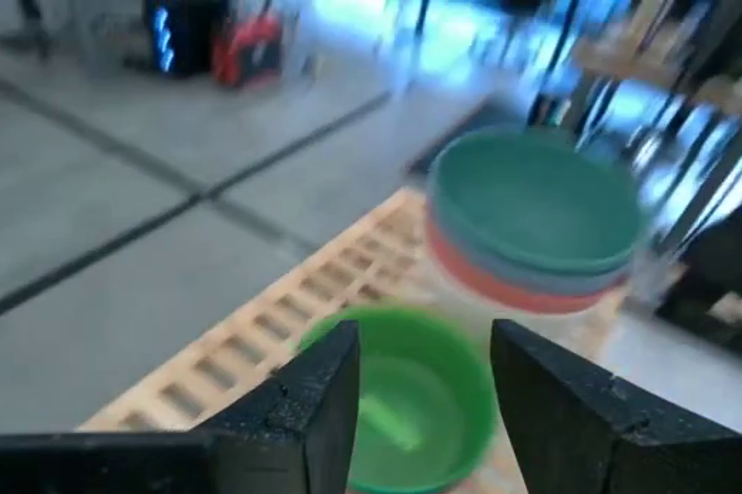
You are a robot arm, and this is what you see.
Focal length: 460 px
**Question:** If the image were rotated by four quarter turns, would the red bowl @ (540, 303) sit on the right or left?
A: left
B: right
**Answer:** B

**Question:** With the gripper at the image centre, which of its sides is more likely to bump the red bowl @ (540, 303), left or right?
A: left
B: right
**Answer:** B

